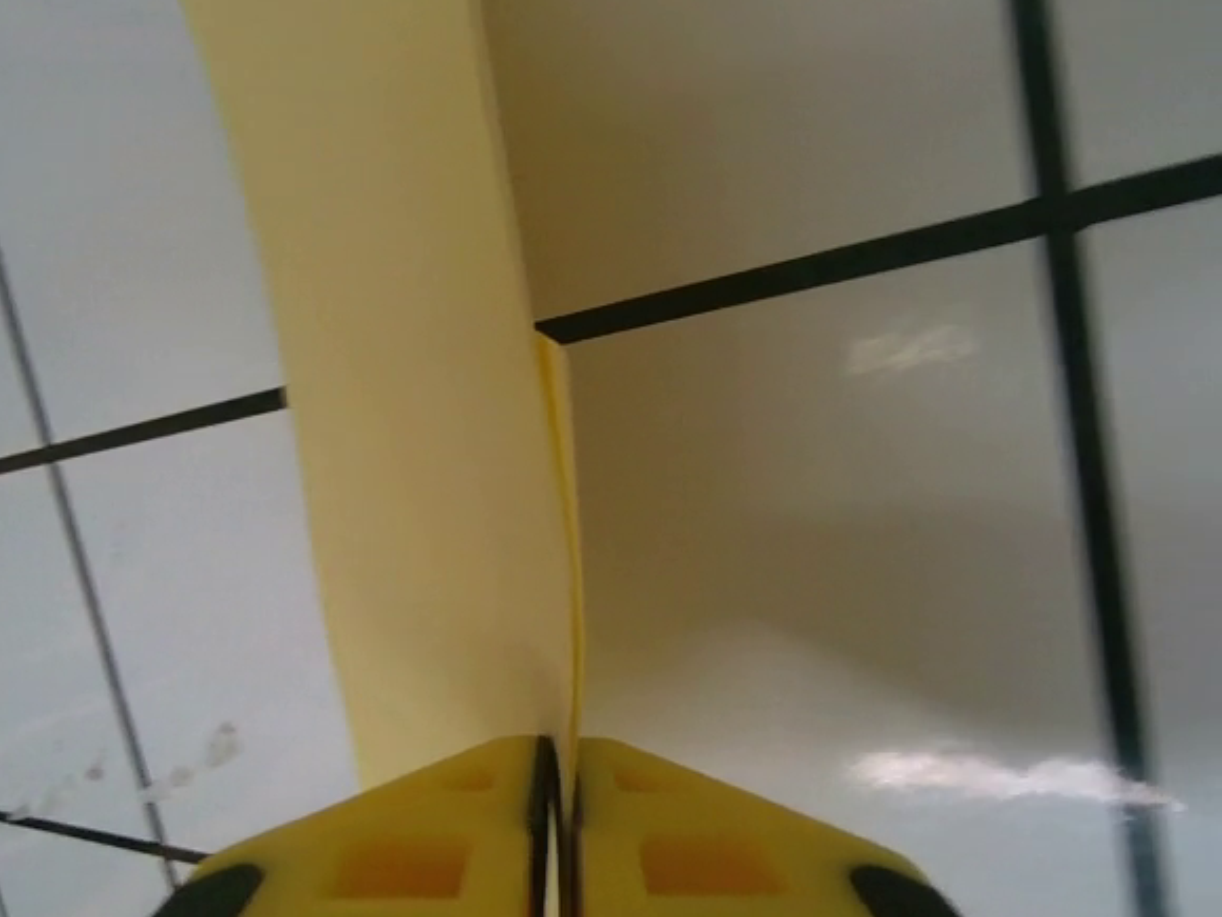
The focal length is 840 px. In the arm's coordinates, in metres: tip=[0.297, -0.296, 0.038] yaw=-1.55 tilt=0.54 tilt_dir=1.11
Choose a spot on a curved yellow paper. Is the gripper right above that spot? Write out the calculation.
Curved yellow paper: at (348, 66)
Where the gripper would land: (658, 661)
Error right in the image ~ -0.051 m
Error up in the image ~ 0.086 m
Image right, in the arm's axes = (cos(yaw), sin(yaw)) = (cos(-1.55), sin(-1.55)) = (0.021, -1.000)
Image up, in the arm's axes = (-sin(yaw), cos(yaw)) = (1.000, 0.021)
Move = error right * image right + error up * image up = -0.051 * (0.021, -1.000) + 0.086 * (1.000, 0.021) = (0.085, 0.053) m
New position = tip + move = (0.297, -0.296) + (0.085, 0.053) = (0.382, -0.243) m
Length of the move = sqrt(0.085**2 + 0.053**2) = 0.100 m
Lined up (within 0.02 m)? 0.100 >= 0.02, so no
